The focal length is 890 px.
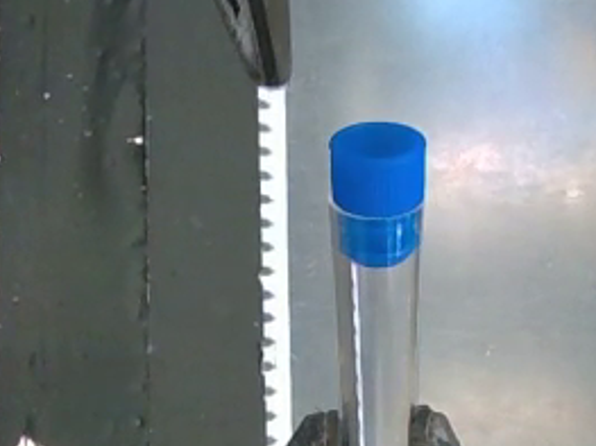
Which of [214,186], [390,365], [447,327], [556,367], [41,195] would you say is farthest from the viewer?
[556,367]

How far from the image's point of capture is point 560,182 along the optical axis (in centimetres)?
50.3

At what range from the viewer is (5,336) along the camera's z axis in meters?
0.351

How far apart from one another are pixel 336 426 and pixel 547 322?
0.372 meters

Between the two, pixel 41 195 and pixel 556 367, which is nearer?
pixel 41 195

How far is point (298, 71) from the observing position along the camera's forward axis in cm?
43.5

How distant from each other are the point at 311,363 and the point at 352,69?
14.8cm

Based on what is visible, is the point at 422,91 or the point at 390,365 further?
the point at 422,91

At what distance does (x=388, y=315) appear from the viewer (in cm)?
12.4

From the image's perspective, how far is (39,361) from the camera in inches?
13.96

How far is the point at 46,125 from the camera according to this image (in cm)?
37.5

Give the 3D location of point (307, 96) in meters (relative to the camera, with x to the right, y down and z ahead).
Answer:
(0.005, -0.060, 0.435)

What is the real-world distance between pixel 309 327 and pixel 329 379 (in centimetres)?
2.7

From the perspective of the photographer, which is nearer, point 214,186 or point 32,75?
point 32,75

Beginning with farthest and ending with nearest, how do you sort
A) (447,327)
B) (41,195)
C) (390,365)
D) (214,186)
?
(447,327) → (214,186) → (41,195) → (390,365)

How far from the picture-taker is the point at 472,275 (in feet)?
1.517

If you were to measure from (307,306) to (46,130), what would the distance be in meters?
0.136

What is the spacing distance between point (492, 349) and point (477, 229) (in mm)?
64

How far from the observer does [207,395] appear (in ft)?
1.256

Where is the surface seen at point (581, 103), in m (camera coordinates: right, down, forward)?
(0.167, -0.070, 0.521)

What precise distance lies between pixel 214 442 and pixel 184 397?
0.024 m

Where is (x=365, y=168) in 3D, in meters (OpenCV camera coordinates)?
(0.009, -0.007, 0.114)

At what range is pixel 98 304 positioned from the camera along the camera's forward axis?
36.9cm
